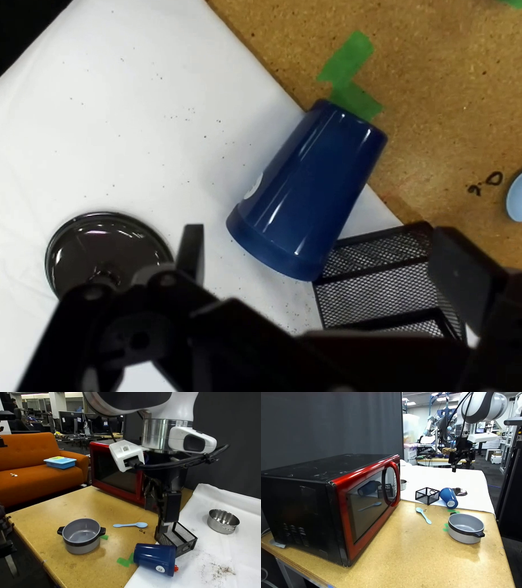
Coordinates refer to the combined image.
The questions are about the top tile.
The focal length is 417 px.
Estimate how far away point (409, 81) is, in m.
0.331
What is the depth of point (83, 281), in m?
0.380
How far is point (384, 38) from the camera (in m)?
0.321
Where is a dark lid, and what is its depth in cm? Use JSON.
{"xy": [109, 250], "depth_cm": 37.2}
